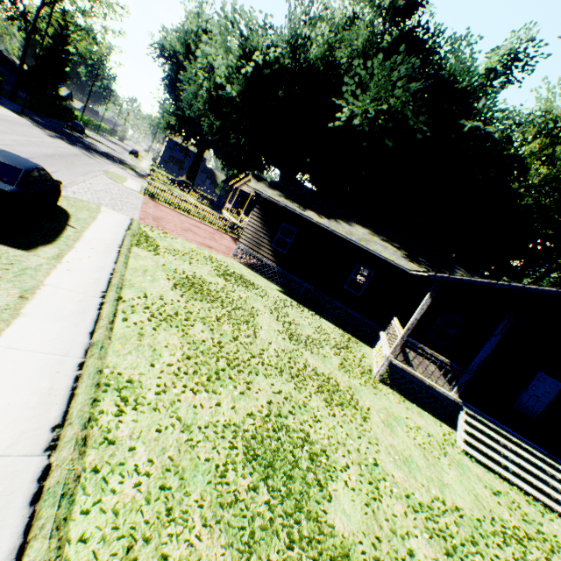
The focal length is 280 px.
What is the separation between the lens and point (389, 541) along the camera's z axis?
4.54m

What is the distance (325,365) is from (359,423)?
106 inches

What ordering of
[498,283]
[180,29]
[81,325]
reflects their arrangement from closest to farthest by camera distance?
[81,325], [498,283], [180,29]

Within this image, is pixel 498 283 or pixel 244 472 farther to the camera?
pixel 498 283

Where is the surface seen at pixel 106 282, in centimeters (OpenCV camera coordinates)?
(-456, 6, 735)

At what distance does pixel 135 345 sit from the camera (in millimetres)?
5816

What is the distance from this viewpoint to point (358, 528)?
14.7 feet

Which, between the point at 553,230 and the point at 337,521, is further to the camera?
the point at 553,230

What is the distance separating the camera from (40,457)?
125 inches

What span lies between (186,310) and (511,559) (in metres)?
9.15

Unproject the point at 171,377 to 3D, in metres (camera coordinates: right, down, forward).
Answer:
(-2.14, 1.90, 5.50)

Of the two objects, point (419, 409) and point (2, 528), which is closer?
point (2, 528)

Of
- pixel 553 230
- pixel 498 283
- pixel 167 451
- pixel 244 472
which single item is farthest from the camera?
pixel 553 230

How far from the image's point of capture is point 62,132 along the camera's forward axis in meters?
36.2

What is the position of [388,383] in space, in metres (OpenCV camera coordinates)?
(4.20, 4.00, 10.89)

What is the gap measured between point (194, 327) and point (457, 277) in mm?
8585

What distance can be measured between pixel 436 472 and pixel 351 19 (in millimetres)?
29158

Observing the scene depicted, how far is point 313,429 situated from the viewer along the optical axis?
619cm

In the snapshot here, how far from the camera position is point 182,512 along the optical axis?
3.44m

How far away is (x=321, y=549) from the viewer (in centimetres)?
386

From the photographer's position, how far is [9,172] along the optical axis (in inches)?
284

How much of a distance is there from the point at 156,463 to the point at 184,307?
4.99m

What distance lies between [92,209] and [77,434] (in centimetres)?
1171
